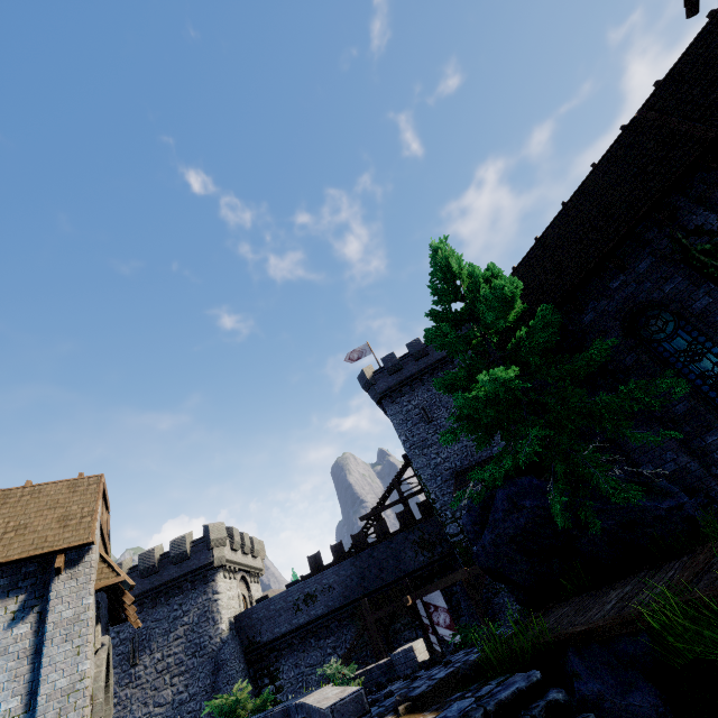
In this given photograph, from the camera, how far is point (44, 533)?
35.2 feet

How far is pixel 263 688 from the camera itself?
25.5 metres

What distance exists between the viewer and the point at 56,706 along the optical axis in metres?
8.58

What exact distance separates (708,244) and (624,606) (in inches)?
298

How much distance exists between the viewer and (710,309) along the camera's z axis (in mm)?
7832

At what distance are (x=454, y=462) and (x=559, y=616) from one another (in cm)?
2166

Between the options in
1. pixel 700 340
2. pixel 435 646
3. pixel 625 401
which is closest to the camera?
pixel 625 401

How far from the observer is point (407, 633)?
2483 centimetres

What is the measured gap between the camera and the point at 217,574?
1113 inches

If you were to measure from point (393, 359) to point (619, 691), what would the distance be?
2795 centimetres

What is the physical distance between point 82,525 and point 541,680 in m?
12.9

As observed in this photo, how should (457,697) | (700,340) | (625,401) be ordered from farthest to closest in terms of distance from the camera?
(700,340) → (625,401) → (457,697)

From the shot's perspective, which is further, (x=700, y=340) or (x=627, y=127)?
(x=627, y=127)

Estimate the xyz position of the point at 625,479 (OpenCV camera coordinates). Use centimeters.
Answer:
(522, 236, 703)

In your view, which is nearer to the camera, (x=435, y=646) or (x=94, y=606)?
(x=94, y=606)

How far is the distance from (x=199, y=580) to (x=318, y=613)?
9.74 meters

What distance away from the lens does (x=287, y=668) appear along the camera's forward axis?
84.2ft

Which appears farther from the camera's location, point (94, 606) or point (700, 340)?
point (94, 606)

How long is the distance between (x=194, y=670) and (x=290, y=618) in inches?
273

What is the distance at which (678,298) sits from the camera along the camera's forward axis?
8297mm

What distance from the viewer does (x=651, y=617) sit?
3.72 metres

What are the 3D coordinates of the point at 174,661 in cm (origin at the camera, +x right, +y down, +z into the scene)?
(-1304, 2137, 2538)

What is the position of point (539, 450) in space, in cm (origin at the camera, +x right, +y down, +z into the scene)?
(322, 164, 642)
